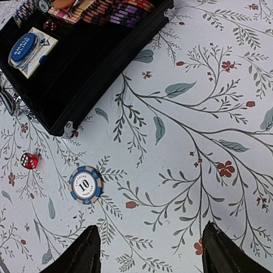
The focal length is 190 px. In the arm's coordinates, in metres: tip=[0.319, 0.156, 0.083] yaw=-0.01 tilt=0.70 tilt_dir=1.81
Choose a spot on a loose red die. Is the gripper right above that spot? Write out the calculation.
Loose red die: at (29, 161)
Spot straight below the gripper: (168, 212)
Gap right in the image ≈ -0.159 m
Gap up in the image ≈ 0.049 m
Image right, in the arm's axes = (cos(yaw), sin(yaw)) = (cos(-0.01), sin(-0.01)) = (1.000, -0.010)
Image up, in the arm's axes = (-sin(yaw), cos(yaw)) = (0.010, 1.000)
Move = gap right * image right + gap up * image up = -0.159 * (1.000, -0.010) + 0.049 * (0.010, 1.000) = (-0.159, 0.051) m
Target = tip + move = (0.319, 0.156) + (-0.159, 0.051) = (0.160, 0.207) m
Length of the move = sqrt((-0.159)^2 + 0.051^2) = 0.167 m
Lined up (within 0.02 m)? 0.167 >= 0.02, so no
